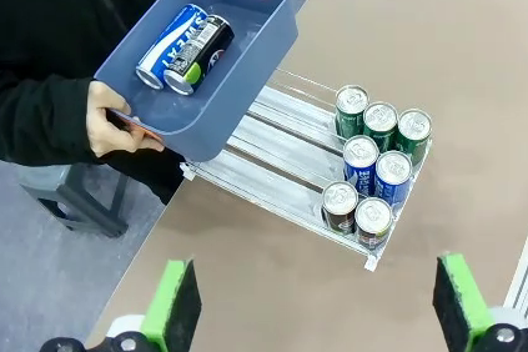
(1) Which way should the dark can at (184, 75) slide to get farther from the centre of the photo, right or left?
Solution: Left.
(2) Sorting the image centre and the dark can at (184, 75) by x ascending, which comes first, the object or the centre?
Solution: The object.
